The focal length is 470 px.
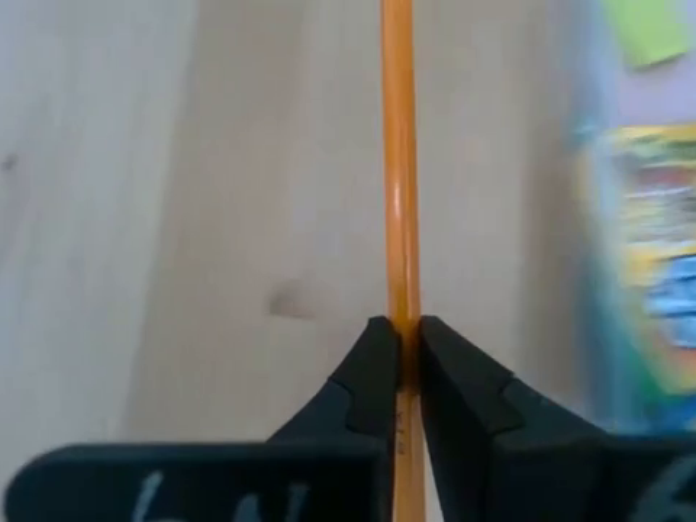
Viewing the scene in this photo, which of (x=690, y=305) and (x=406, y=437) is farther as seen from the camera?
(x=690, y=305)

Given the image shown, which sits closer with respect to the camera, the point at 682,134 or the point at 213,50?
the point at 682,134

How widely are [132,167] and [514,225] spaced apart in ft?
0.50

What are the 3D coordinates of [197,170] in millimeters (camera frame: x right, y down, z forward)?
(-59, -36, 187)

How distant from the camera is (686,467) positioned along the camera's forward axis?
0.107 ft

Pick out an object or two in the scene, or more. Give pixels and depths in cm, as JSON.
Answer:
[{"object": "orange pencil", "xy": [399, 173], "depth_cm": 10.2}]

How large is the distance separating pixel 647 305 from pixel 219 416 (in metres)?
0.15

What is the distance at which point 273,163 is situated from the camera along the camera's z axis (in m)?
0.19

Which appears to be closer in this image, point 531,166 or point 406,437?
point 406,437

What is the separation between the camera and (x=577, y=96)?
0.19m

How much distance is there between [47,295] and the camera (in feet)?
0.60

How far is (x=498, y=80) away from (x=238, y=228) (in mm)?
121

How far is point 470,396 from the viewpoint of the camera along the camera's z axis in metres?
0.07

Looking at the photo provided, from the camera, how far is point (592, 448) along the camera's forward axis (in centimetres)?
3.4

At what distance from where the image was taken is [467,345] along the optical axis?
0.08 m

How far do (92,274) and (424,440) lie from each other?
146mm

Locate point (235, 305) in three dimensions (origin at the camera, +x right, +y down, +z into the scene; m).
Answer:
(-0.043, 0.017, 0.180)

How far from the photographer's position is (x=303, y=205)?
0.18 m
